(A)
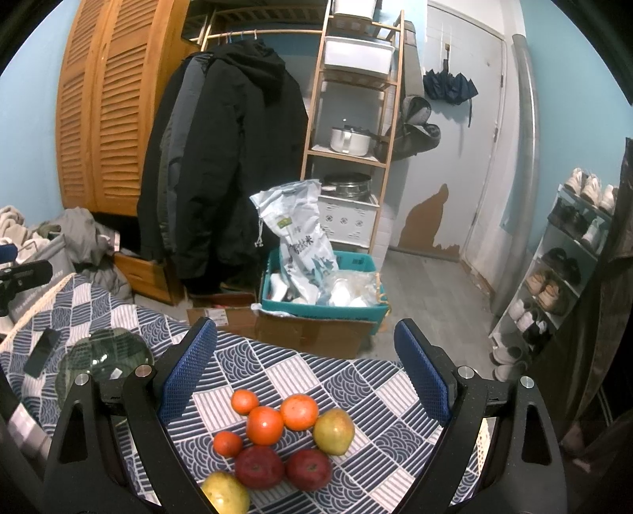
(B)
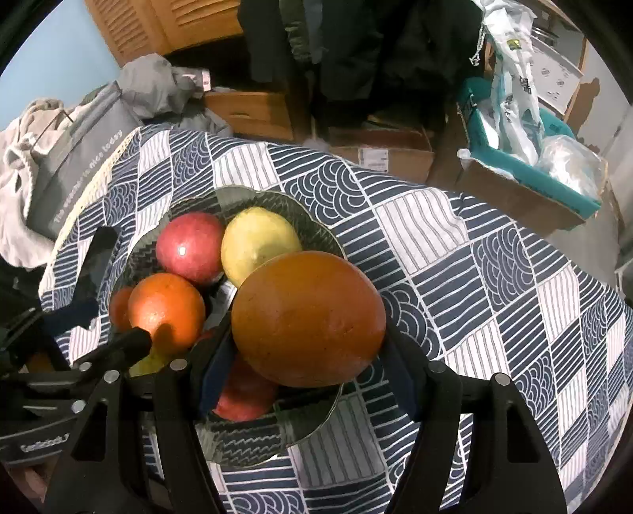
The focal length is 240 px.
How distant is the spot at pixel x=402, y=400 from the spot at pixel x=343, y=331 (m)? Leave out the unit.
0.034
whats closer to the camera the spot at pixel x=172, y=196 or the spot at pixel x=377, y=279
spot at pixel x=377, y=279
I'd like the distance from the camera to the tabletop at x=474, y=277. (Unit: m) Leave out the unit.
0.179
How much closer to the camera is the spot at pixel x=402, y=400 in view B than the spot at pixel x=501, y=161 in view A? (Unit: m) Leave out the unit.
1.148
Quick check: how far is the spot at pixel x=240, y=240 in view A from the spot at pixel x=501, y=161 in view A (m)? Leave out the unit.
1.770
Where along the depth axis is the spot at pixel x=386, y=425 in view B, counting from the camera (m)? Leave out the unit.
0.139
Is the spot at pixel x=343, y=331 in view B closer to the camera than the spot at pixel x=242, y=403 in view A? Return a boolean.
True
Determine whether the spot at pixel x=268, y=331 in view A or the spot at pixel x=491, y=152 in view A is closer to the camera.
spot at pixel x=268, y=331 in view A
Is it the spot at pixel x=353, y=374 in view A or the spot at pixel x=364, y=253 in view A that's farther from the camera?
spot at pixel x=364, y=253 in view A
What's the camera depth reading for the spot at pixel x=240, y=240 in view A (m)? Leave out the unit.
0.739
